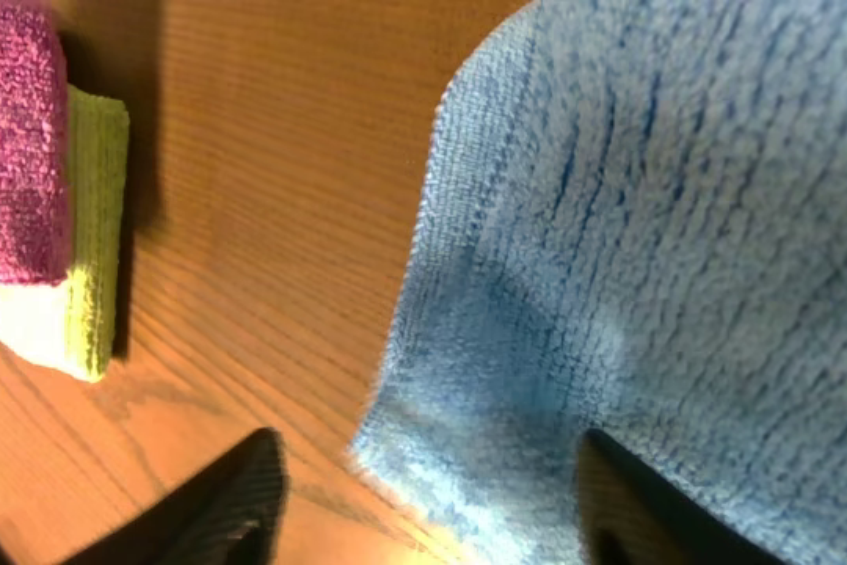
> How far forward must the end effector still travel before its fingertips draw level with the lime-green cloth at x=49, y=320? Report lengths in cm. Round it.
approx. 13 centimeters
> Tell me if the lime-green cloth is further right than the fingers.
no
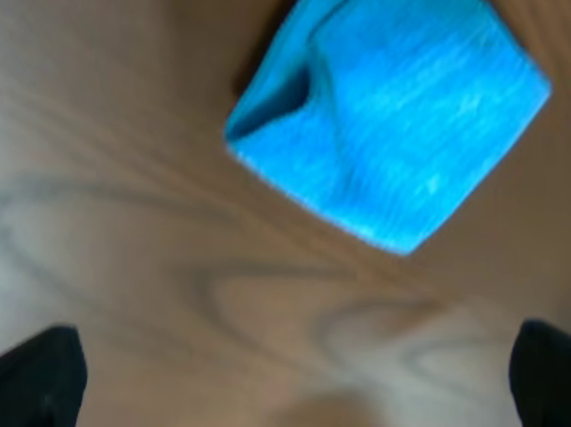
> How far forward must the end effector still travel before its fingertips draw level with the cloth at x=396, y=95? Report lengths in cm. Round it.
approx. 16 centimeters
> Tell me if the cloth at x=396, y=95 is further right than the fingers.
yes
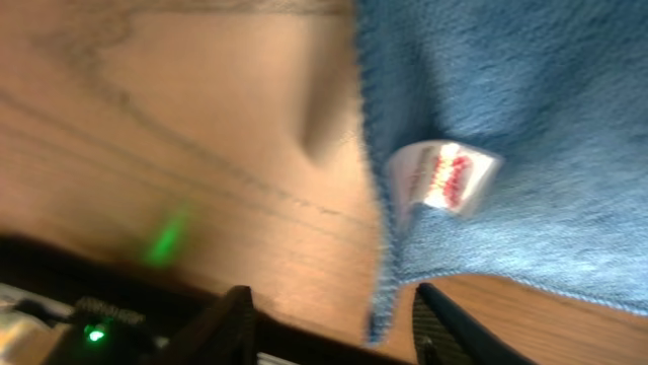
> Tell me if the cloth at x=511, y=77 is further right than the fingers.
yes
